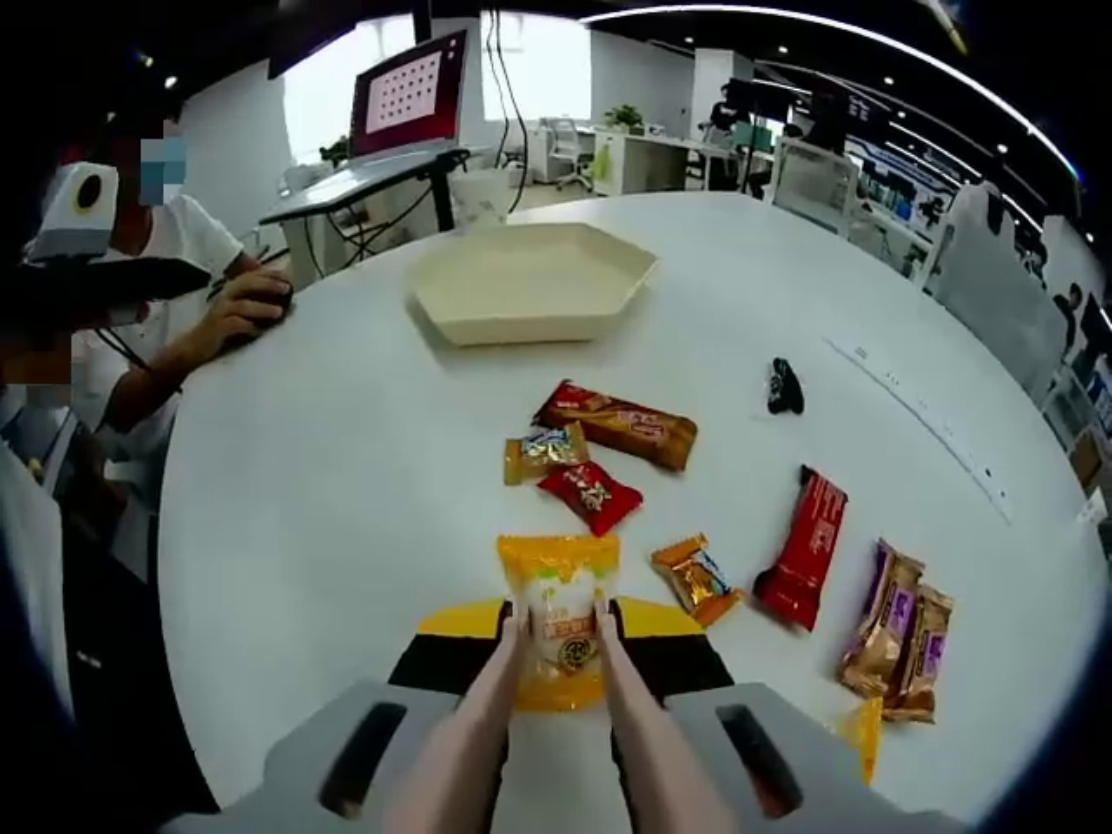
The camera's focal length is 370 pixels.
Operator: Longest side of the small red candy seen at (588,490) — how long?
Robot: Approx. 3.5 centimeters.
Operator: distance camera the small red candy seen at (588,490)
Robot: Approx. 16.2 centimeters.
Operator: For the cream hexagonal tray and the yellow snack packet seen at (558,574), which is farther from the camera?
Robot: The cream hexagonal tray.
Operator: How wide does the small red candy seen at (588,490) measure?
Robot: Approx. 2.3 centimeters.
